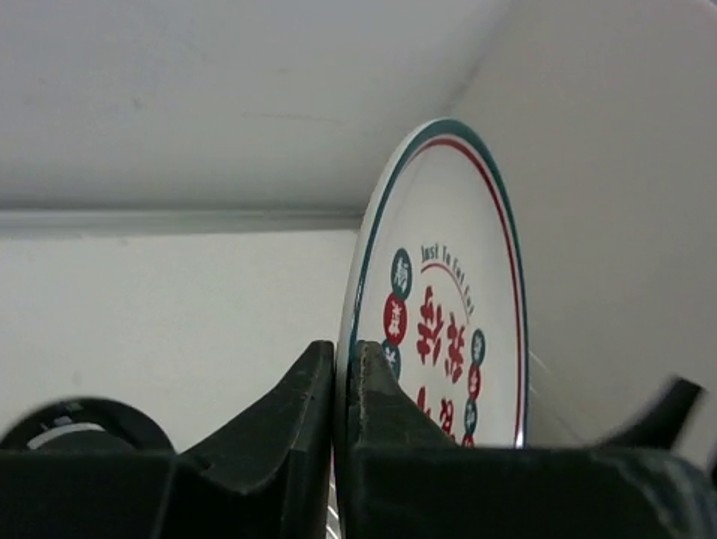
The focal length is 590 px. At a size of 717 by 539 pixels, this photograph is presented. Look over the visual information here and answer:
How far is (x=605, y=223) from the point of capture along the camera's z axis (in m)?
0.793

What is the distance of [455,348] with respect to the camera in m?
0.221

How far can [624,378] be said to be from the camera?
0.787 meters

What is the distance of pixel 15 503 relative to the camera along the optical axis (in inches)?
1.26

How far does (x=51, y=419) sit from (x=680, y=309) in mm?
715

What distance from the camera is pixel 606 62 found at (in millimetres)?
778

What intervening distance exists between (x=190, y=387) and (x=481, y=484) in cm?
62.5

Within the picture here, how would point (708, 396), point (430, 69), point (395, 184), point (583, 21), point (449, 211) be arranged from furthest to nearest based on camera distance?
point (430, 69) → point (583, 21) → point (708, 396) → point (449, 211) → point (395, 184)

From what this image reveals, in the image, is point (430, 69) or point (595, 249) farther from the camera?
point (430, 69)

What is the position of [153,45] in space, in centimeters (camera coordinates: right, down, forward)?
(-21.5, -23.5, 62.0)

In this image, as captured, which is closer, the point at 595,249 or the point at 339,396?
the point at 339,396

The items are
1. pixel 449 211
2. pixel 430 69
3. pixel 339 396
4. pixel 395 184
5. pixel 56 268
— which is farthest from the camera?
pixel 430 69

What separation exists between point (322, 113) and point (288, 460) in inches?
30.94

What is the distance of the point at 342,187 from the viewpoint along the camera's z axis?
38.35 inches

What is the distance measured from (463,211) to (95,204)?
25.02 inches

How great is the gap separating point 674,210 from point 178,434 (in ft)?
2.106

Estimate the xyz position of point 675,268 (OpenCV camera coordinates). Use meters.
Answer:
(0.402, -0.001, 0.733)

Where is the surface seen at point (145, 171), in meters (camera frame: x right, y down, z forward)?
(-0.266, -0.122, 0.737)

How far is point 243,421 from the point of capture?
0.303ft

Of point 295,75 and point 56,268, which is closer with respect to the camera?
point 56,268

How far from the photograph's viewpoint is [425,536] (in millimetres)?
31

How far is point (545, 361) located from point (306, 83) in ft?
1.726

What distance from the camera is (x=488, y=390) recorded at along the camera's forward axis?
241mm
